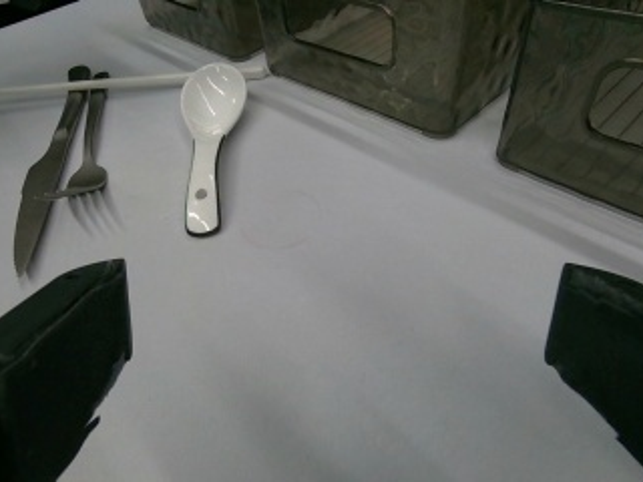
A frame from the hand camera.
<question>Which is at a greater distance from the camera, the point at (5, 151) or the point at (220, 318)?</question>
<answer>The point at (5, 151).</answer>
<question>closest to cam between the point at (338, 400) and the white spoon near (209, 121)?</question>
<answer>The point at (338, 400).</answer>
<question>How far is the metal fork near (87, 151) located from the white spoon near (209, 121)? A rough figure will do.</question>
<answer>Approx. 3 inches.</answer>
<question>Which object lies further away from the lens, the point at (211, 183) or the point at (195, 346)?</question>
<answer>The point at (211, 183).</answer>
